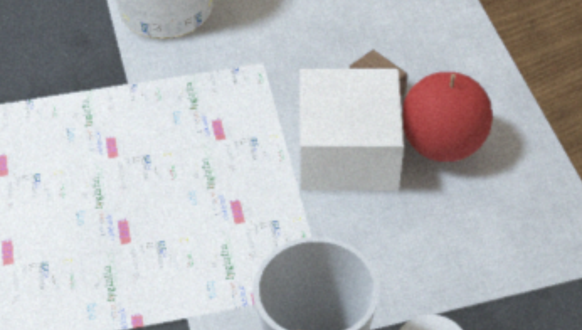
(1) The box at <350, 130> is how far from the camera?
1. 170 mm 2. 336 mm 3. 666 mm
Solution: 3.
(2) Which has more distance from the camera: the point at <357, 271> or the point at <303, 234>?
1. the point at <357, 271> 2. the point at <303, 234>
Solution: 2.
(3) Depth to the point at <103, 246>, please.
1. 666 mm 2. 1369 mm
Solution: 1.
(4) is the point at <276, 58> more distant from the lens than the point at <244, 298>
1. Yes 2. No
Solution: 1.
(5) Estimate the camera's range to the point at <175, 9>.
1. 278 mm 2. 462 mm 3. 769 mm
Solution: 3.
(6) From the viewpoint of this shot, is the point at <394, 298> under 260 mm away?
1. Yes 2. No
Solution: 2.
